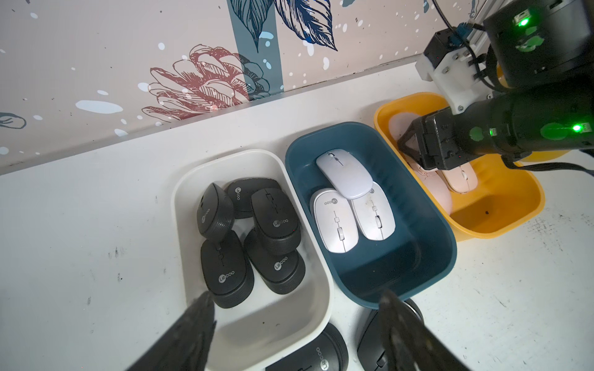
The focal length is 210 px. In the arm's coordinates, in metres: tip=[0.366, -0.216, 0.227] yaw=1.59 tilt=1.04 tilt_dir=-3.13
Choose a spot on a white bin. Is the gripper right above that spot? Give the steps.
White bin: at (273, 321)
Where the gripper would land: (293, 314)
Error right in the image ≈ -0.025 m
Error up in the image ≈ -0.007 m
Image right, in the arm's axes = (cos(yaw), sin(yaw)) = (cos(1.59), sin(1.59)) = (-0.019, 1.000)
Image up, in the arm's axes = (-sin(yaw), cos(yaw)) = (-1.000, -0.019)
Move = error right * image right + error up * image up = -0.025 * (-0.019, 1.000) + (-0.007) * (-1.000, -0.019) = (0.007, -0.025) m
Goal = tip + move = (0.366, -0.216) + (0.007, -0.025) = (0.373, -0.241) m
Distance to move = sqrt(0.007^2 + (-0.025)^2) = 0.026 m
Lined up (within 0.02 m)? 0.026 >= 0.02, so no
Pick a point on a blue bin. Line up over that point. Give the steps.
Blue bin: at (418, 257)
Where the gripper would land: (293, 314)
Error right in the image ≈ 0.182 m
Error up in the image ≈ 0.069 m
Image right, in the arm's axes = (cos(yaw), sin(yaw)) = (cos(1.59), sin(1.59)) = (-0.019, 1.000)
Image up, in the arm's axes = (-sin(yaw), cos(yaw)) = (-1.000, -0.019)
Move = error right * image right + error up * image up = 0.182 * (-0.019, 1.000) + 0.069 * (-1.000, -0.019) = (-0.072, 0.181) m
Goal = tip + move = (0.366, -0.216) + (-0.072, 0.181) = (0.294, -0.035) m
Distance to move = sqrt((-0.072)^2 + 0.181^2) = 0.195 m
Lined up before moving (within 0.02 m)? 0.195 >= 0.02, so no
